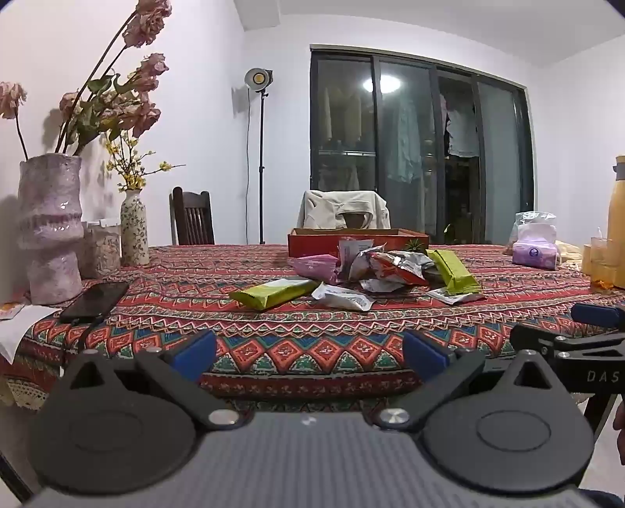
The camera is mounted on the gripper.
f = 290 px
What's the distance from my viewpoint to the surface at <333, 69>?
2192 mm

In this picture, how far from the camera is the phone seen at <96, 301>?
334 mm

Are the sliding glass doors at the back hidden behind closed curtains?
No, the glass is uncovered and you can see hanging clothes through it.

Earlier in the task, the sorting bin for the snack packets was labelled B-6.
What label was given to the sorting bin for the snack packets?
The sorting bin was labelled B-6.

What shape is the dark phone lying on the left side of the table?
The phone is a flat rectangle.

From the red box seen at <315, 245>, how far is the patterned tablecloth seen at <274, 336>?
368 mm

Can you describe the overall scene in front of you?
You are facing a table covered with a red patterned cloth, with a pile of snack packets and a red box near the middle. Vases of flowers and a phone are on the left, and a purple pack is on the right. Behind the table are chairs, a standing lamp and dark-framed sliding glass doors in a white-walled room.

